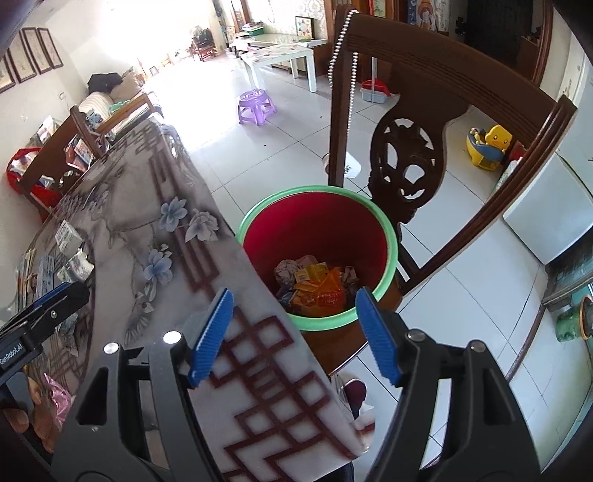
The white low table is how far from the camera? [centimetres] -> ~147.6 cm.
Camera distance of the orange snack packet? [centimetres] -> ~41.7 cm.
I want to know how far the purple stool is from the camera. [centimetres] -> ~156.8 cm.
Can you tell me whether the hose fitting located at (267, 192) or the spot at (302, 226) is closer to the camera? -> Not in the image.
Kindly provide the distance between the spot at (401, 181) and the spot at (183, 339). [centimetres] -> ~42.9 cm.
